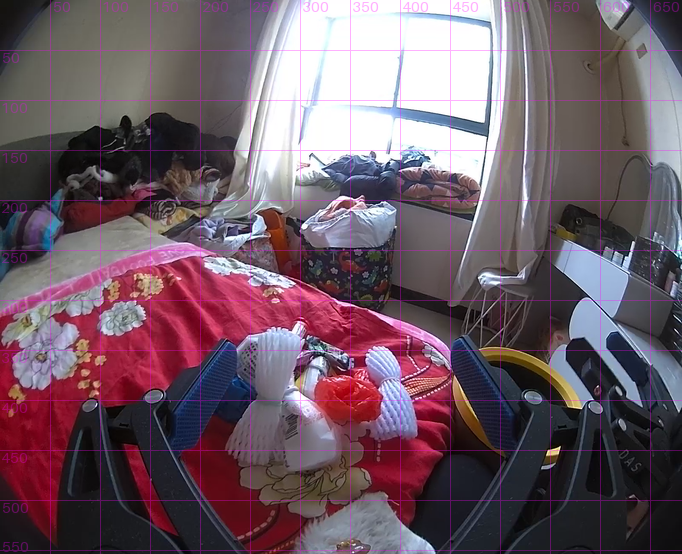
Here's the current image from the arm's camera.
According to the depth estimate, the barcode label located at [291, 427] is 8.2 inches from the camera.
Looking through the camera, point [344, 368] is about 13.8 inches away.
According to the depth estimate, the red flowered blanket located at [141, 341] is 12.4 inches from the camera.
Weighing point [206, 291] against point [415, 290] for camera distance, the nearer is point [206, 291].
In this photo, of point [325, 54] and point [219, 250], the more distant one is point [325, 54].
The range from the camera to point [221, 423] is 8.8 inches.
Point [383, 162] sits 65.4 inches from the camera.
